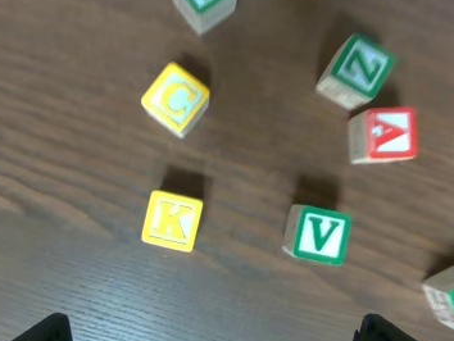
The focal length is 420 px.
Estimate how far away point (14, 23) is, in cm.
26.9
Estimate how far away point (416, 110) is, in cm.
27.3
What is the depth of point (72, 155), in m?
0.268
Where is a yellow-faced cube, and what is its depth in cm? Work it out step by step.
Location: (177, 95)
Endpoints: (154, 82), (199, 117)
Apparent size = sqrt((199 - 154)**2 + (117 - 82)**2) = 57 px
Real size ~ 3.3 cm
Distance = focal length * real size / apparent size = 420 * 3.3 / 57 = 24.3 cm
